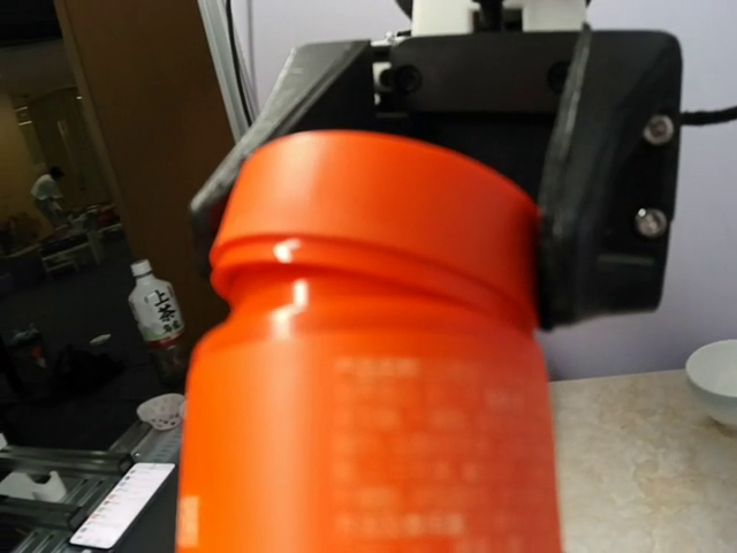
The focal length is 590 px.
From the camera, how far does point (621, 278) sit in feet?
0.383

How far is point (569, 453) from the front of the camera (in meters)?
0.604

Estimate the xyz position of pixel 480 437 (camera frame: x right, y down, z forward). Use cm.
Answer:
(1.2, 1.7, 6.0)

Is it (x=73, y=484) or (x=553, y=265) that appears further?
(x=73, y=484)

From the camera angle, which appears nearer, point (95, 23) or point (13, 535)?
point (13, 535)

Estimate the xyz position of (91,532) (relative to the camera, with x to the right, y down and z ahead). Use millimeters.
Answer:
(-323, 305, 630)

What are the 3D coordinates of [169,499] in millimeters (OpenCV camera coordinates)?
(-236, 272, 675)

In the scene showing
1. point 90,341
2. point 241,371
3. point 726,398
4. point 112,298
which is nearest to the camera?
point 241,371

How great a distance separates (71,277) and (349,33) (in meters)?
4.764

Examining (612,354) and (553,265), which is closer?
(553,265)

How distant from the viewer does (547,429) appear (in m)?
0.070

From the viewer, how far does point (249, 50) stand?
2.337 ft

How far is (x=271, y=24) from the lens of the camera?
69.3 cm

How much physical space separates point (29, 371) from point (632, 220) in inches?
150.94

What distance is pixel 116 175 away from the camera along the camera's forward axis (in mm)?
1516

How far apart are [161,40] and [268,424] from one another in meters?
1.513

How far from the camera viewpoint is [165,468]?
28.81 inches

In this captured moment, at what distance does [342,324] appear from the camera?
2.47 inches

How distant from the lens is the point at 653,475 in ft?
1.757

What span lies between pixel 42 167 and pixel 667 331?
17.737ft

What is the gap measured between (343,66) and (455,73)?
0.027m

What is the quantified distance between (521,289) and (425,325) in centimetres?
1.8

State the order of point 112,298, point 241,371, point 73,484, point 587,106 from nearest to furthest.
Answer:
point 241,371 → point 587,106 → point 73,484 → point 112,298
